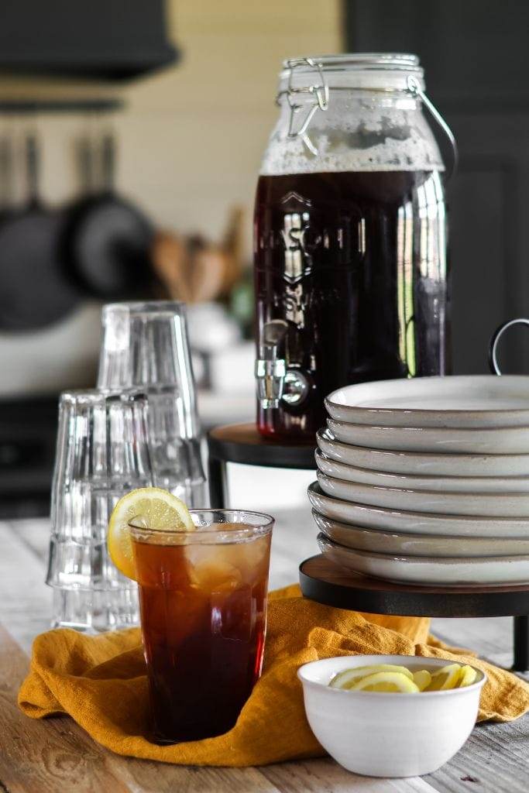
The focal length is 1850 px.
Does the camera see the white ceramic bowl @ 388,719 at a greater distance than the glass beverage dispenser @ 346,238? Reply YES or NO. NO.
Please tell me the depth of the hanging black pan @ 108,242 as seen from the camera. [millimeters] ~3724 mm.
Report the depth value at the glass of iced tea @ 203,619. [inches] ~47.6 in.
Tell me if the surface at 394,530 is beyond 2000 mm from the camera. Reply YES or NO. NO.
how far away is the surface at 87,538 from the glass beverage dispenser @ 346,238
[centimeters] ~32.8 cm.
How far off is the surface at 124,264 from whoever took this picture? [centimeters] ~372.6 cm.
